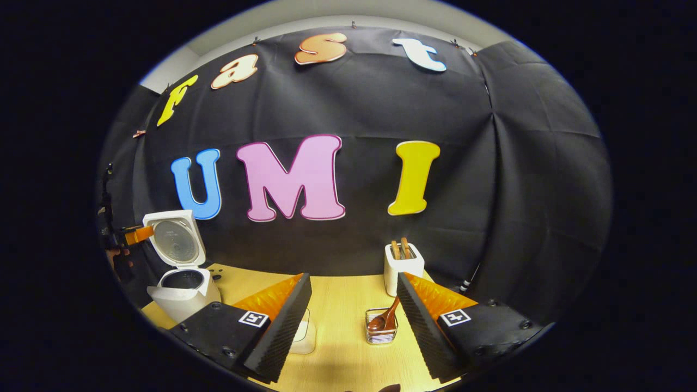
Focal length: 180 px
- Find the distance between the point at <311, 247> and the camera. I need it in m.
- That's 0.632 m.
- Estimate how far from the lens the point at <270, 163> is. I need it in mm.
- About 498 mm.
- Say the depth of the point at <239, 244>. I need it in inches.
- Looks like 24.0 in.
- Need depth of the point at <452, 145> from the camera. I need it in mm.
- Estimated at 536 mm.
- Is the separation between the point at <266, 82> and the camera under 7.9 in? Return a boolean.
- false
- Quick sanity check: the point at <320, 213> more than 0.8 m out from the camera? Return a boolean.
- false
